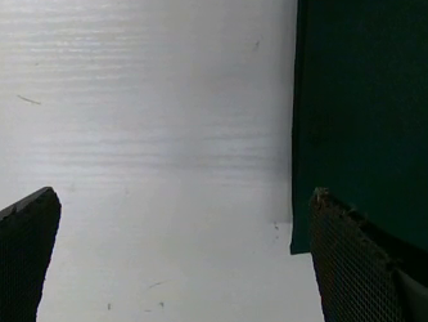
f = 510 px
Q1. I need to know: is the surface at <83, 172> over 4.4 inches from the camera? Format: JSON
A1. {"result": true}

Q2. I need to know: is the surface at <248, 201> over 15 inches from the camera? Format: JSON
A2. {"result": false}

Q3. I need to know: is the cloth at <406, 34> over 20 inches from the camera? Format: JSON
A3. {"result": false}

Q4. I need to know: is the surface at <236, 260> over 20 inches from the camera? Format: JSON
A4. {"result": false}

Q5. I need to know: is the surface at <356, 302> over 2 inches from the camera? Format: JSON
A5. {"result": true}

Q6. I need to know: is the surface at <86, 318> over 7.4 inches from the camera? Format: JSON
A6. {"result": true}

